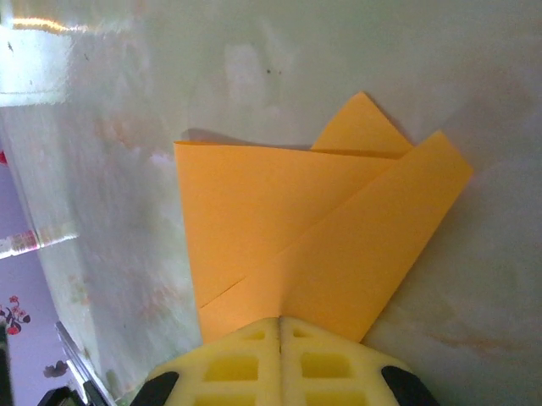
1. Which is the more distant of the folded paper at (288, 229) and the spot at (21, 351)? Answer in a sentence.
In this photo, of the folded paper at (288, 229) and the spot at (21, 351), the more distant one is the spot at (21, 351).
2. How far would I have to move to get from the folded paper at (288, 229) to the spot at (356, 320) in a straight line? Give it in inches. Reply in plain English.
Straight-line distance, the folded paper at (288, 229) to the spot at (356, 320): 1.0 in.
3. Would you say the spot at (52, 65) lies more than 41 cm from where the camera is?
no
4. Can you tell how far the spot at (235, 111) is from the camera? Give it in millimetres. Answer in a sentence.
The spot at (235, 111) sits 86 mm from the camera.
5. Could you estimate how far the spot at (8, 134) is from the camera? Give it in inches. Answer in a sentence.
The z-distance from the camera to the spot at (8, 134) is 16.5 in.
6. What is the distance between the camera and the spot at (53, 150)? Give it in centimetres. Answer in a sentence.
Looking through the camera, the spot at (53, 150) is about 25.1 cm away.
